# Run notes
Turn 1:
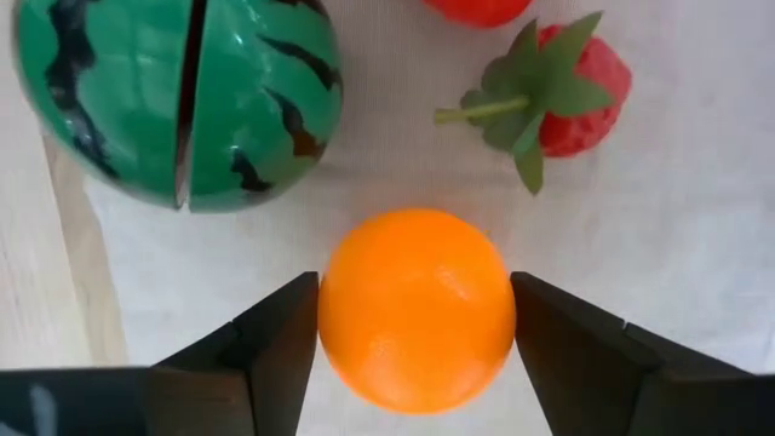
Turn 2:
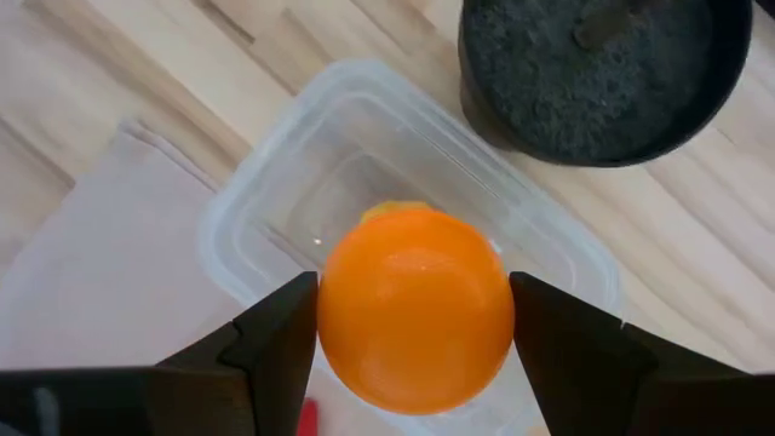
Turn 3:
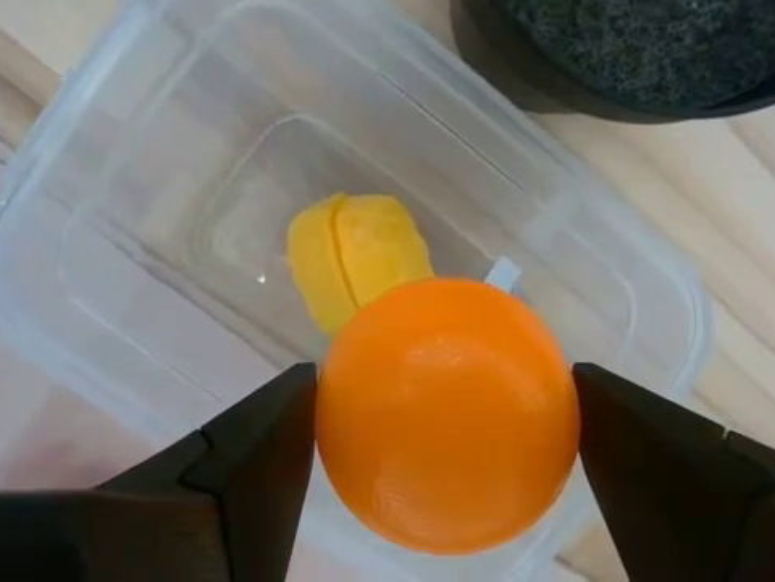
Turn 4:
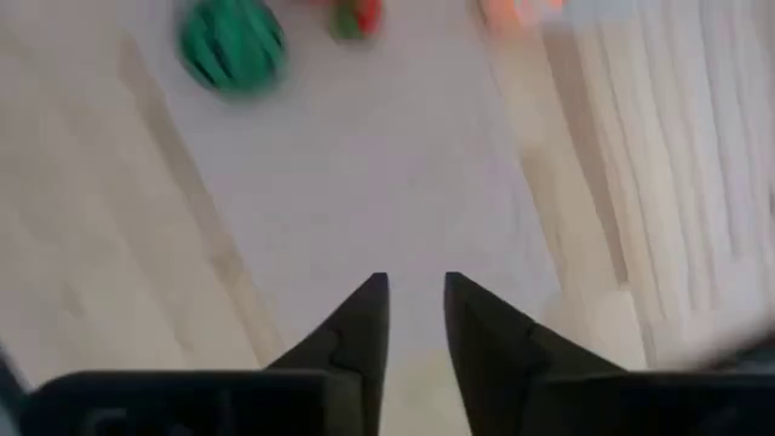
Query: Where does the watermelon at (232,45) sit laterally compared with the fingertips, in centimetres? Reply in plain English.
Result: The TCP must translate sideways to align with the watermelon at (232,45), by 9.4 cm left.
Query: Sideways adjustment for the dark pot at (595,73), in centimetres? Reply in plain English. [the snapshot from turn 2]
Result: The lateral offset of the dark pot at (595,73) from the gripper fingertips is 8.7 cm right.
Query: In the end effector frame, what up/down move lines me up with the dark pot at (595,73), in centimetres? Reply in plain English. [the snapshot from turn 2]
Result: In the eye-in-hand camera, the up/down gap between the gripper's aim and the dark pot at (595,73) is 5.6 cm up.
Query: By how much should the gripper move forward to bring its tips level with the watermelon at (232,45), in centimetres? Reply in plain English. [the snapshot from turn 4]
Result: Along the tool axis, the watermelon at (232,45) sits beyond the tool tip by 13.9 cm.
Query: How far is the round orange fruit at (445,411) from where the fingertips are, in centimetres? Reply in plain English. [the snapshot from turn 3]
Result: From the fingertips, the distance to the round orange fruit at (445,411) comes to 2.2 cm.
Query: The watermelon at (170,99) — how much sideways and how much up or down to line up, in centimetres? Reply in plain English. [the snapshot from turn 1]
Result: For the TCP to aim directly at the watermelon at (170,99), the required in-plane correction is 4.5 cm left and 5.2 cm up.
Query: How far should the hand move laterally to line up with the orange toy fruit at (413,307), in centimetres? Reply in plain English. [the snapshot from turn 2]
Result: The off-center distance of the orange toy fruit at (413,307) from the gripper centerline is 0.4 cm left.
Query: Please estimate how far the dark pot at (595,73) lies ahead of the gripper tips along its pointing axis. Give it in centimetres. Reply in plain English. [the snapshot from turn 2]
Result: The approach depth from the fingertips to the dark pot at (595,73) is about 9.9 cm.
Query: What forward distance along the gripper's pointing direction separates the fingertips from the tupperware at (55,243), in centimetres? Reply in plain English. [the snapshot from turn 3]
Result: Along the gripper's pointing direction, the tupperware at (55,243) lies ahead of the fingertips by 10.3 cm.
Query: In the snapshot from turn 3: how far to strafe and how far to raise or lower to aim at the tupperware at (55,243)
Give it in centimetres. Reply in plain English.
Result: The sideways and vertical offset from the gripper's axis to the tupperware at (55,243) is 14.8 cm left and 0.3 cm up.
